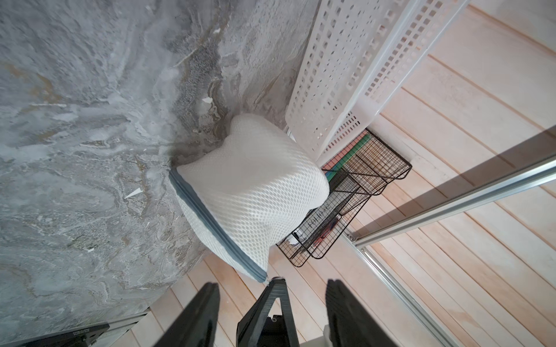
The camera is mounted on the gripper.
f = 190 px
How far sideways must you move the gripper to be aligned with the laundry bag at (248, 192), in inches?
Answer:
left by 0.8 in
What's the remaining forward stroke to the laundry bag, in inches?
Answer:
approx. 3.2 in
